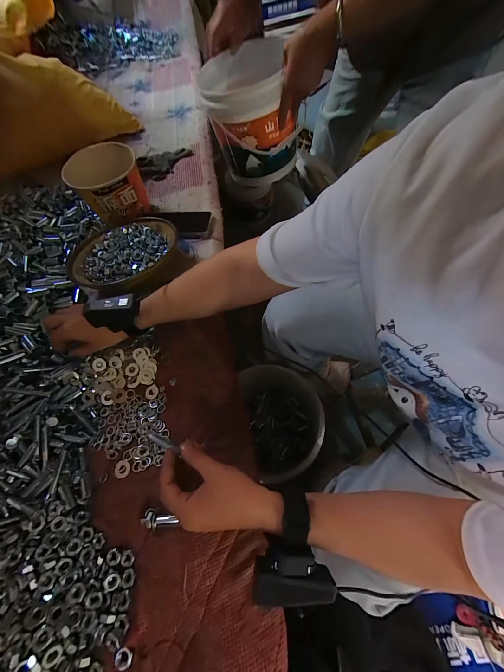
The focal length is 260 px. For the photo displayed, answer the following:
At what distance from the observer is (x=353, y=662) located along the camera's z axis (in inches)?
15.01

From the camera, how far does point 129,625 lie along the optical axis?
27.6cm

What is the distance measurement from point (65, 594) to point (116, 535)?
0.06 m

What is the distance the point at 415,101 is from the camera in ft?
1.68

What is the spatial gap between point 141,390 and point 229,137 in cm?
53.9

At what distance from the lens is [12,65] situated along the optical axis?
24.53 inches

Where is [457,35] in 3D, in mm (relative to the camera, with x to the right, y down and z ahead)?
(341, -498, 433)

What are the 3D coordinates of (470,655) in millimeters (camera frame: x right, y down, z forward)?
(332, 487, 398)

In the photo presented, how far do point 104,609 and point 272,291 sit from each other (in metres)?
0.40

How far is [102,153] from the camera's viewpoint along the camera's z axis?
53.8 cm

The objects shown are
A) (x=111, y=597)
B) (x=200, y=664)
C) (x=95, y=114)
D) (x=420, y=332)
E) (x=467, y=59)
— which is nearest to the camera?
(x=420, y=332)

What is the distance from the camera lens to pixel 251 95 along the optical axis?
1.581ft

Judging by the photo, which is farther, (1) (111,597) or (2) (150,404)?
(2) (150,404)

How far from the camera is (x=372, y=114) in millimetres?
706

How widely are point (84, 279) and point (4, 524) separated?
0.35 metres

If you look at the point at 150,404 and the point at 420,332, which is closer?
the point at 420,332

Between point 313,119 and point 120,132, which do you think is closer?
point 120,132

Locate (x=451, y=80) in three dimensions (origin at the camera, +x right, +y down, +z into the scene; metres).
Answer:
(0.367, -0.470, 0.482)

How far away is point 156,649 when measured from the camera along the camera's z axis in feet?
0.88

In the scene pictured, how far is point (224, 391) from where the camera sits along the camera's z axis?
1.422 ft

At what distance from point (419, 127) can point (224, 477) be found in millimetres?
326

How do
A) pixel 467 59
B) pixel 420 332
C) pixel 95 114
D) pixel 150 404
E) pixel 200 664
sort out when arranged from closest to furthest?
pixel 420 332, pixel 200 664, pixel 150 404, pixel 467 59, pixel 95 114

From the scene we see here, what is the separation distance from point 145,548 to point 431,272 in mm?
417
